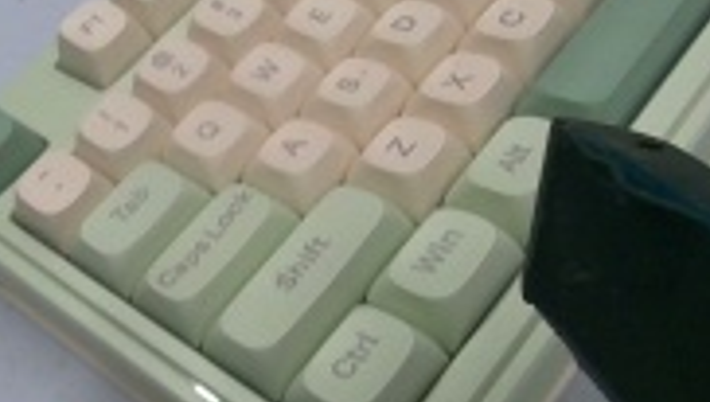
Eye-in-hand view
Give a pixel on the Ctrl, and its distance along the optical axis in inches.
(364, 380), 5.3 in
